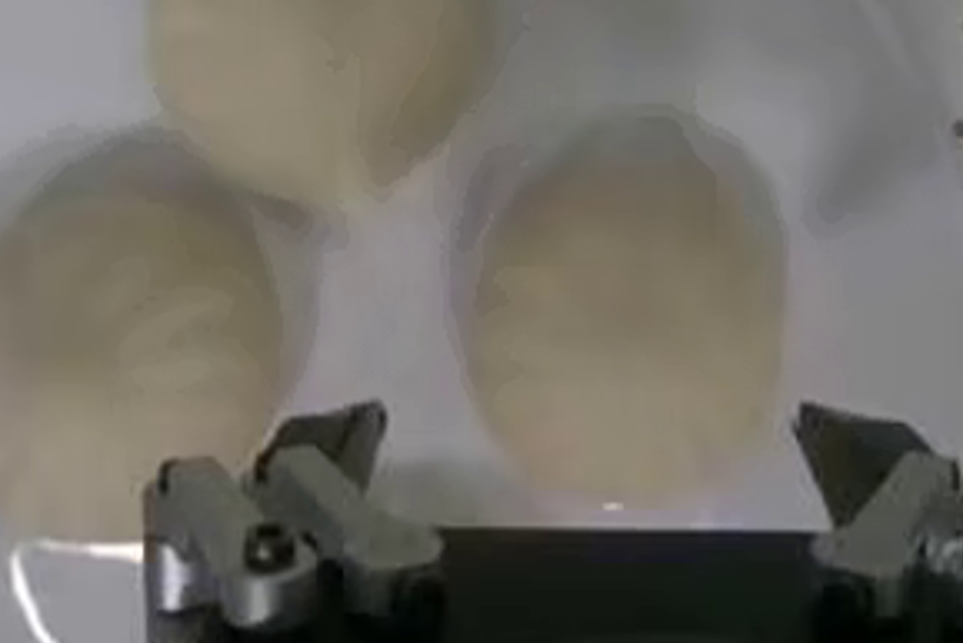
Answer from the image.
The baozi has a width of 7.8 centimeters.
